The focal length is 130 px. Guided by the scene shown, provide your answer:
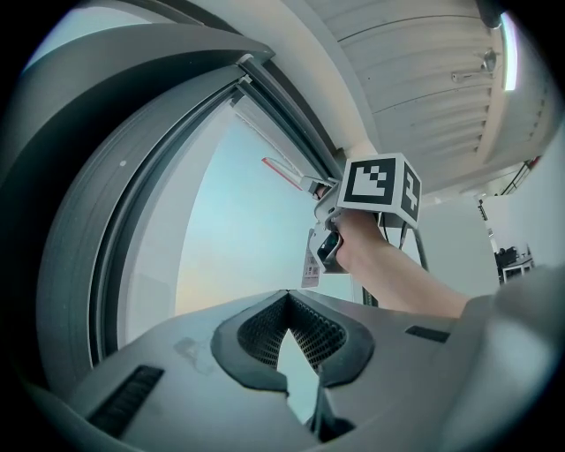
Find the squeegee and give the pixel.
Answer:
[285,168]

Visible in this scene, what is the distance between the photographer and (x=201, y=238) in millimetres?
150

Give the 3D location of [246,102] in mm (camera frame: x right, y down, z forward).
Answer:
(-84, -272, 229)

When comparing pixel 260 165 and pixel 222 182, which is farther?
pixel 260 165

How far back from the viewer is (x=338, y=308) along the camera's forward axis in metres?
0.073

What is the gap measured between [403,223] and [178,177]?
0.281 meters

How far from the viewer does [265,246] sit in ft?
0.763

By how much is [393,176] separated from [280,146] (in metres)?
0.307

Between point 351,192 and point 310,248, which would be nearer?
point 351,192

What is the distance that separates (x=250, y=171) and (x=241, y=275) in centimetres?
19.1

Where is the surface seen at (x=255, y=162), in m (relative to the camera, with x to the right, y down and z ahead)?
(-0.062, -0.134, 0.266)

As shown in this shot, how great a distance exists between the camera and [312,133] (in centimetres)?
29.0

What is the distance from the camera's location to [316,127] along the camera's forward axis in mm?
858

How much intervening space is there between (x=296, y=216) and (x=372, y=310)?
0.935ft

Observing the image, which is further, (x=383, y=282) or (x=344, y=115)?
(x=344, y=115)

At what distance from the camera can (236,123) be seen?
0.243m

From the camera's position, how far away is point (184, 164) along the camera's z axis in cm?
14.6

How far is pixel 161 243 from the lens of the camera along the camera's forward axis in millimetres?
111
